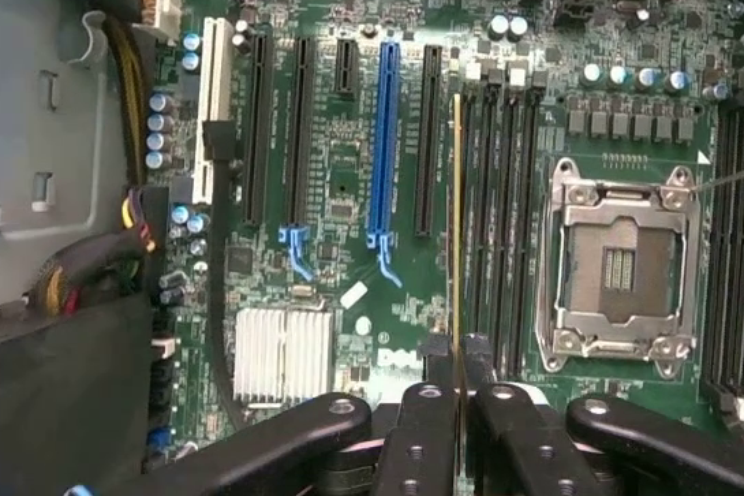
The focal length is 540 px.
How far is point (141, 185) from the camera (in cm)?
25.6
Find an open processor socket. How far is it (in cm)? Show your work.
Pixel: (623, 260)
Opposite edges: (613, 357), (624, 183)
Size in the image = √((624 - 613)² + (357 - 183)²) = 174 px
Real size ≈ 8.3 cm
Depth = focal length × real size / size in the image = 540 × 8.3 / 174 = 25.8 cm
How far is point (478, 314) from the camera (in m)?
0.256
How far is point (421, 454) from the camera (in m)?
0.084
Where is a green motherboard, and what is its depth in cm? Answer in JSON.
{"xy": [333, 194], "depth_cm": 25.9}
